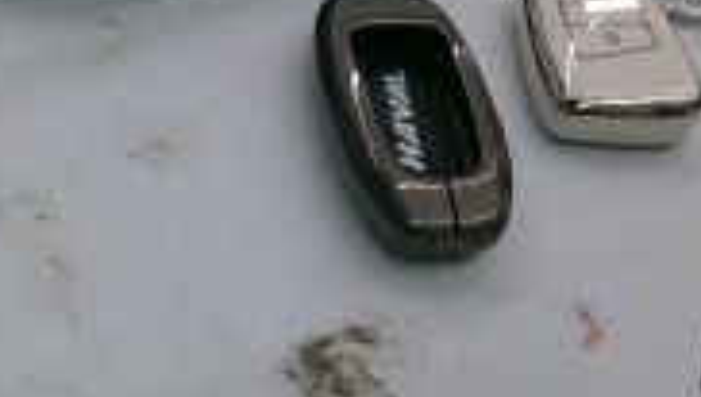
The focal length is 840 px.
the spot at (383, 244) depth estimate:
19.3 cm
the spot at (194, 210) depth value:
19.2 cm
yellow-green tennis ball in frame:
no
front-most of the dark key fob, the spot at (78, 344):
the spot at (78, 344)
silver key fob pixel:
(606, 59)
